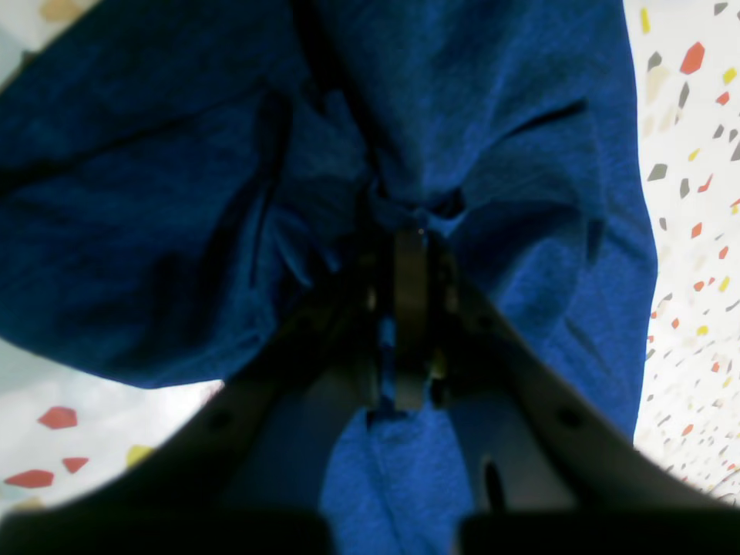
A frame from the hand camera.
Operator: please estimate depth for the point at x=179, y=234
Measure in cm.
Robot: 12.2
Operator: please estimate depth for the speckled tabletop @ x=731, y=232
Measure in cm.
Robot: 22.9
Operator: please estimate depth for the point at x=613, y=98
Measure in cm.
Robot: 14.2
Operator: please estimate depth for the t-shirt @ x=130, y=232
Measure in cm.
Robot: 11.8
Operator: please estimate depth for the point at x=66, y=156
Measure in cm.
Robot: 10.6
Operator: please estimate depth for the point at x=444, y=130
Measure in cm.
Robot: 11.9
